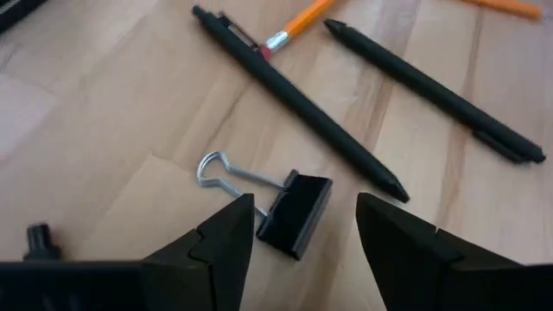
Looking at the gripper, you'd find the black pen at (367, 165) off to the right in this shot.
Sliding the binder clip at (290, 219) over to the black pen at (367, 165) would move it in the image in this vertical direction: up.
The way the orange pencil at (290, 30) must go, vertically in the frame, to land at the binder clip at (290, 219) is down.
